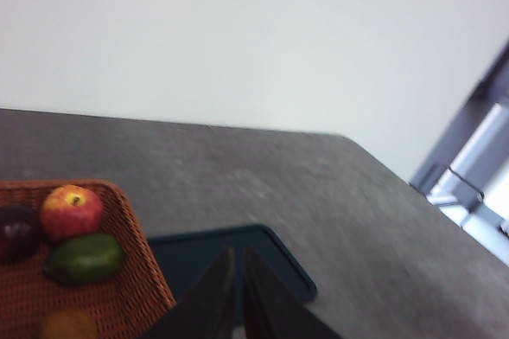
- Which ways, and how much each, should the gripper shift so its fingertips land on the wicker basket seen at <3, 300> (centimetres)? Use a full sentence.
- For the jaws to reach the wicker basket seen at <3, 300>, they need to travel 24.5 centimeters to the left, 20.3 centimeters down and 22.7 centimeters forward.
